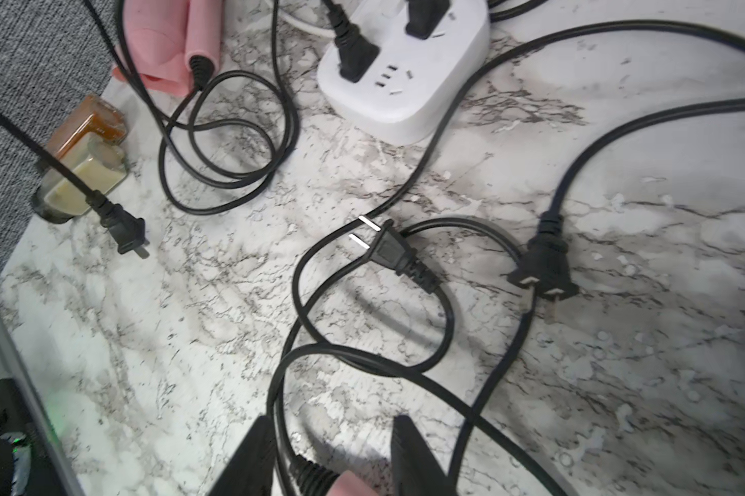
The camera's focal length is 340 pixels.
Suppose the amber bottle seen at (90, 154) gets towed away from the white power strip. Which side of the amber bottle seen at (90, 154) is at the front, right or left? left
Would shifting the gripper slightly leftward, as seen by the camera, bring it nearer to the amber bottle seen at (90, 154)? yes
If depth keying removed only the more distant of the amber bottle seen at (90, 154) and the white power strip, would the white power strip stay in the picture? yes
